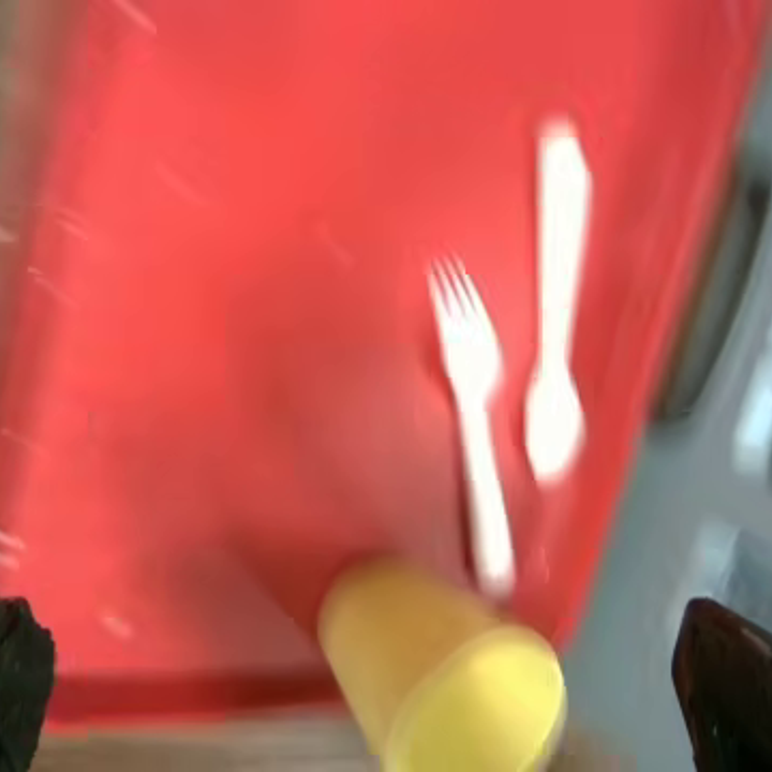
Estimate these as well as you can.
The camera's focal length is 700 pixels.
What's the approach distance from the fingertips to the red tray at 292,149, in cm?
Approx. 19.6 cm.
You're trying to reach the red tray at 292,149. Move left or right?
Left, judging by the image.
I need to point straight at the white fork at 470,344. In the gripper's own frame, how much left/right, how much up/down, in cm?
Go 4.7 cm right and 4.4 cm down.
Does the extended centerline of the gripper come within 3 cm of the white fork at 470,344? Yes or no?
no
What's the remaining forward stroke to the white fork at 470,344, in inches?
Around 8.2 in to go.
